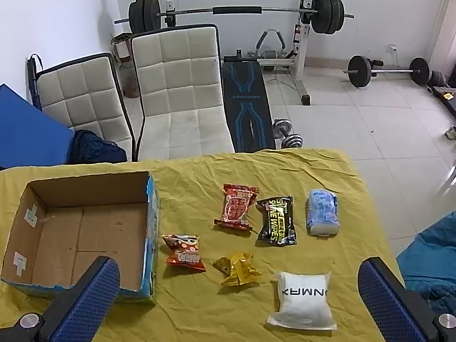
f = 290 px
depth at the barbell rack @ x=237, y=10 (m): 1.68
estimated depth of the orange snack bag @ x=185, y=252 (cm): 53
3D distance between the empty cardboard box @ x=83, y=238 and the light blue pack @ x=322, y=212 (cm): 54
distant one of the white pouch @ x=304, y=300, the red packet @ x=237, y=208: red packet
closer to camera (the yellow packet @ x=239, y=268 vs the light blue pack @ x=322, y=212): yellow packet
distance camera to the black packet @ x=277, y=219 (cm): 61
